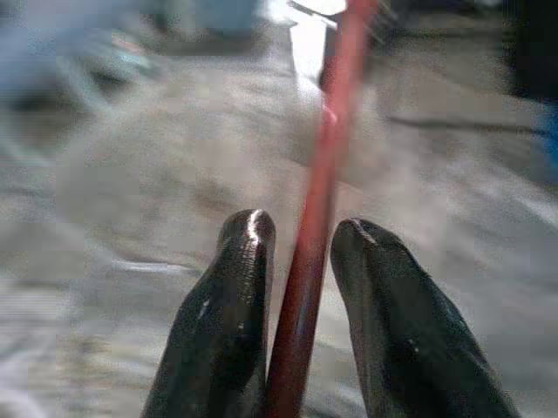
3D distance between the surface at (4, 330) and the surface at (249, 302)	120.3 cm
camera range to the surface at (227, 271)	6.8 cm
viewer distance to the surface at (19, 359)	90.1 cm
estimated depth of the surface at (248, 294)	6.3 cm
distance camera to the surface at (533, 205)	103.7 cm
range the surface at (96, 247) to the surface at (19, 359)	35.5 cm
the surface at (4, 330) camera range	95.2 cm
the surface at (249, 302) depth (from camera)	6.2 cm
